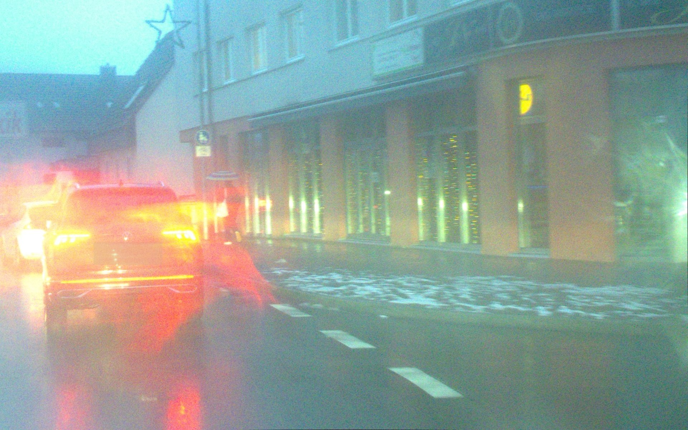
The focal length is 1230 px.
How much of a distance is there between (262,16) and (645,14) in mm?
16869

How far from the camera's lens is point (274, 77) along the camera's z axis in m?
32.3

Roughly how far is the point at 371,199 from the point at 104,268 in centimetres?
1417

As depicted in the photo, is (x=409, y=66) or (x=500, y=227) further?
(x=409, y=66)

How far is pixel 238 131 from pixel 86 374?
69.1ft

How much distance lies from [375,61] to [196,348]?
1344cm

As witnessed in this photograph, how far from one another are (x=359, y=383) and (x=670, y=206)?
10936 mm

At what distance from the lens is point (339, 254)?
28373 mm

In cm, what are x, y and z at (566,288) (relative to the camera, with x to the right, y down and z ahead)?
(291, 100, 1592)

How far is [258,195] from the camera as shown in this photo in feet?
116

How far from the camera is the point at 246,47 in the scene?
34.7 metres

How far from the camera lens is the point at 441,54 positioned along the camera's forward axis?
73.6ft

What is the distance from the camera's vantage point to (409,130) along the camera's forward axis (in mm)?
24356

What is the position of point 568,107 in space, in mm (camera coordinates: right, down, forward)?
(3505, -1579, 18982)

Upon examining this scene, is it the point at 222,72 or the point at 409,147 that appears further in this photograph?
the point at 222,72

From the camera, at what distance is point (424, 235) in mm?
23980

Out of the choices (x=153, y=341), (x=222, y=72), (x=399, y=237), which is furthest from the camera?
(x=222, y=72)

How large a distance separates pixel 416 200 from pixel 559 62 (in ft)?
18.7

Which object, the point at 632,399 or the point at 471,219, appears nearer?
the point at 632,399

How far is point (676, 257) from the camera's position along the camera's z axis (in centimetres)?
1821

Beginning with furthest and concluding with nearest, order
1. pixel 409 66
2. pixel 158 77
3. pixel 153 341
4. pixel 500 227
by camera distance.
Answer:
pixel 158 77, pixel 409 66, pixel 500 227, pixel 153 341

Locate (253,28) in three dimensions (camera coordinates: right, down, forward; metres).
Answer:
(-2.43, -5.01, 33.90)

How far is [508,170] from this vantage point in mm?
20475
